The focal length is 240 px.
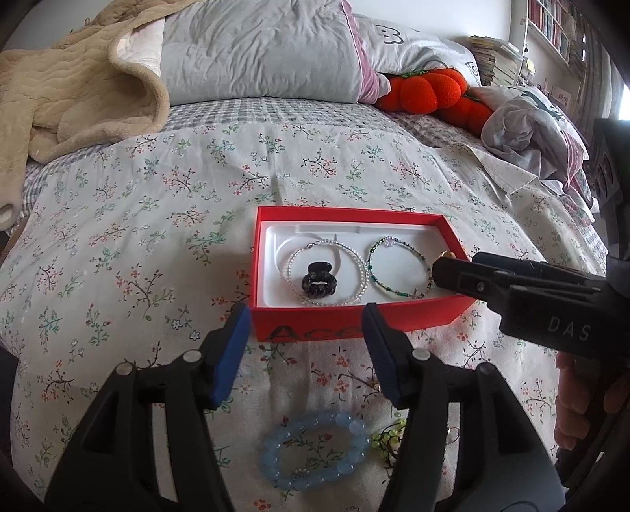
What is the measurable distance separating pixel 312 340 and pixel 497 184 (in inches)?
19.21

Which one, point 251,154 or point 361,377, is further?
point 251,154

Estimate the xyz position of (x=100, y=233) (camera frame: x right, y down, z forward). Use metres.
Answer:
(-0.266, -0.019, 0.234)

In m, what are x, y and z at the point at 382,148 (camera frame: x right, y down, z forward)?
(0.138, -0.176, 0.387)

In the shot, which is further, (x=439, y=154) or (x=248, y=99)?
(x=248, y=99)

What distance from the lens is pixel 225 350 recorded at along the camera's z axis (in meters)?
0.08

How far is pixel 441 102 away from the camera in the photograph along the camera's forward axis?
1.850 ft

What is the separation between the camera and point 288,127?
376mm

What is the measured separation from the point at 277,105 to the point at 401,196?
0.40 metres

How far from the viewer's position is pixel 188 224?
263mm

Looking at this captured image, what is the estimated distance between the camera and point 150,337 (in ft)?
0.52

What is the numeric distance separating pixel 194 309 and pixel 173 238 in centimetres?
9.9

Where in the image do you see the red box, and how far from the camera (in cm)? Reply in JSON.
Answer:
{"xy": [354, 315], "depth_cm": 14.5}

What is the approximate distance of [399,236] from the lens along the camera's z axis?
0.685ft

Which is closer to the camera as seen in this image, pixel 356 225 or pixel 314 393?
pixel 314 393

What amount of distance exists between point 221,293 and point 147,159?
293 mm

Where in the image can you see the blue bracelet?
[315,449]

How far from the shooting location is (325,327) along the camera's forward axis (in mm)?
157

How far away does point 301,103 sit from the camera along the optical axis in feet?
1.84
